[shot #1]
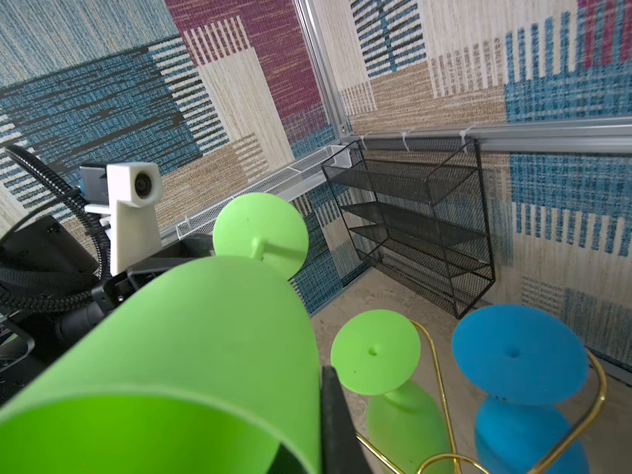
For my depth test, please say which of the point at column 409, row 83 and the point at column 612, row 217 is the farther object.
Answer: The point at column 409, row 83, it's more distant.
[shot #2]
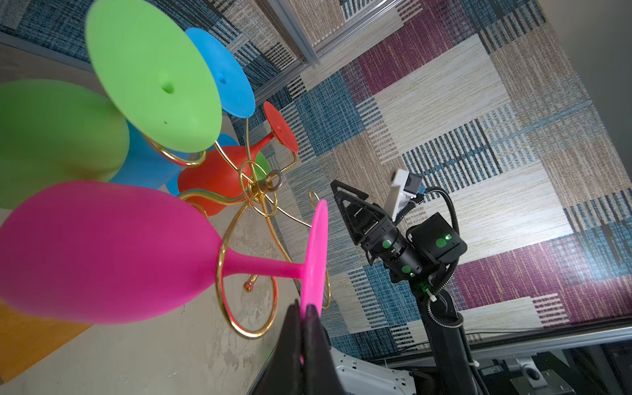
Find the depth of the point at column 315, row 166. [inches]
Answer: I'd say 32.1 inches.
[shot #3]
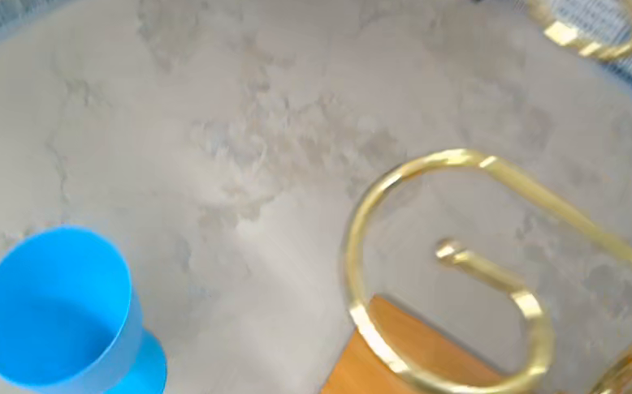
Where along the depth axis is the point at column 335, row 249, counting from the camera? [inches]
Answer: The point at column 335, row 249 sits about 19.6 inches away.
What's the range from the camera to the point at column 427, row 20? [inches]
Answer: 25.1 inches, roughly.
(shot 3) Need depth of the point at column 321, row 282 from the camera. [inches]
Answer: It's roughly 19.0 inches from the lens.
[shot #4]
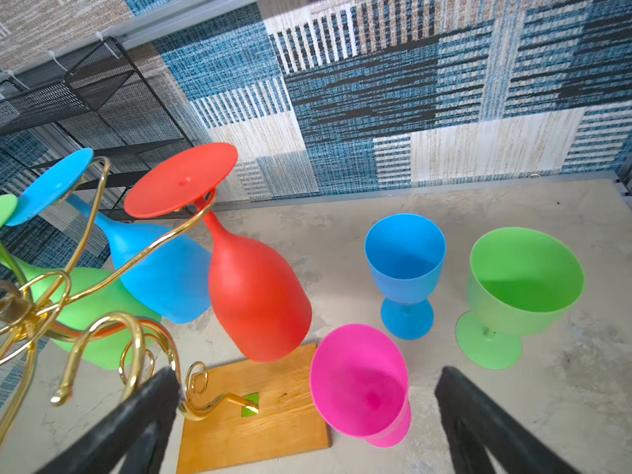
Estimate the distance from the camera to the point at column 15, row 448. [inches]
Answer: About 18.2 inches from the camera.
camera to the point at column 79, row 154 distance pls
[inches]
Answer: Roughly 8.5 inches.
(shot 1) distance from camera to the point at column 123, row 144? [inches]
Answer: I'd estimate 21.5 inches.
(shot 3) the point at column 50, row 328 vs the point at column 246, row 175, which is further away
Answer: That would be the point at column 246, row 175.
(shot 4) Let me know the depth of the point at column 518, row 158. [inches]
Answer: Close to 19.8 inches.
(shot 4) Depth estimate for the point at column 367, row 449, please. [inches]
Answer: Approximately 13.1 inches.
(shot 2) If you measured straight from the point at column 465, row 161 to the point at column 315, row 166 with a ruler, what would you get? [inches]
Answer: Around 18.2 inches, point to point.
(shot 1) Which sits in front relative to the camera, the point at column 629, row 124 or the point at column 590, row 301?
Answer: the point at column 629, row 124
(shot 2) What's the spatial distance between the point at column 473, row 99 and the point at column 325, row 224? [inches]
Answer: 28.9 inches or so.
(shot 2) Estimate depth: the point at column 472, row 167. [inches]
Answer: Roughly 25.1 inches from the viewpoint.
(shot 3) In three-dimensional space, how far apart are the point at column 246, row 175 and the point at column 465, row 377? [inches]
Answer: approx 9.8 inches
